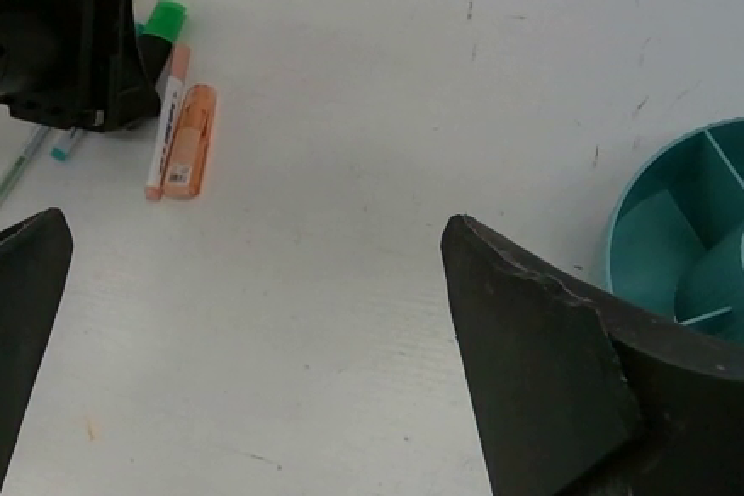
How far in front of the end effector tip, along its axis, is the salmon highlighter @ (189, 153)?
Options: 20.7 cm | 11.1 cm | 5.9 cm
20.7 cm
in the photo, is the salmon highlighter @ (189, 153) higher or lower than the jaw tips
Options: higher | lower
higher
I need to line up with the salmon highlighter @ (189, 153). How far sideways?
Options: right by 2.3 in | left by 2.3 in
left by 2.3 in
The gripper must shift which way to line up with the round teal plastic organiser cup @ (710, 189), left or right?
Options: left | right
right
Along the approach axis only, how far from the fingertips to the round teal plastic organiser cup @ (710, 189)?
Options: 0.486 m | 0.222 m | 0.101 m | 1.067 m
0.101 m
